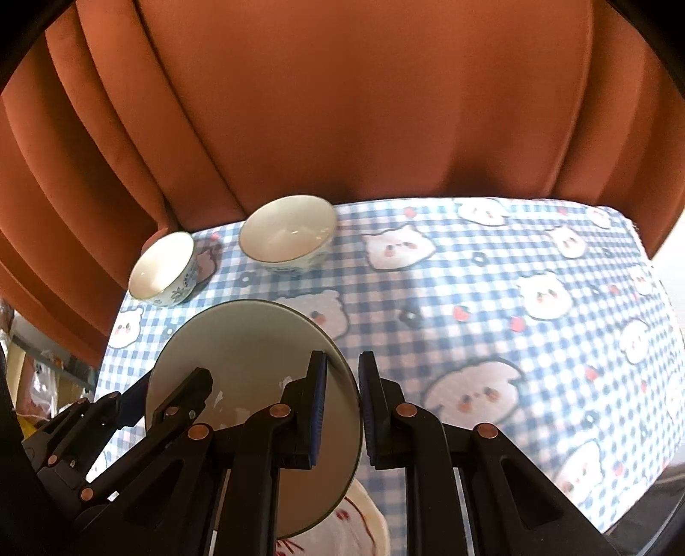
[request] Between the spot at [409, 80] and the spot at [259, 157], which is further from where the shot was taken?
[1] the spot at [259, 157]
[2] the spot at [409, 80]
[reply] [1] the spot at [259, 157]
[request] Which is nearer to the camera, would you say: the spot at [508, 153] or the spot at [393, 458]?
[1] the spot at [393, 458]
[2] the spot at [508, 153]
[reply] [1] the spot at [393, 458]
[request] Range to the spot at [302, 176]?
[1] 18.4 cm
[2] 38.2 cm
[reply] [2] 38.2 cm
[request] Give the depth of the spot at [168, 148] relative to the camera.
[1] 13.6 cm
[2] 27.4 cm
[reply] [2] 27.4 cm
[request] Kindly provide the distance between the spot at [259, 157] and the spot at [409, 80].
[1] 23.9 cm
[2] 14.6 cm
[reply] [1] 23.9 cm
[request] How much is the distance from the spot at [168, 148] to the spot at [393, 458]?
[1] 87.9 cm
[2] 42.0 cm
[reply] [2] 42.0 cm
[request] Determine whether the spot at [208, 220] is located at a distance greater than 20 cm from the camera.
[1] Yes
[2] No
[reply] [1] Yes
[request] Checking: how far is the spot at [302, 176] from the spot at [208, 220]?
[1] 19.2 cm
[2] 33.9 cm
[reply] [1] 19.2 cm
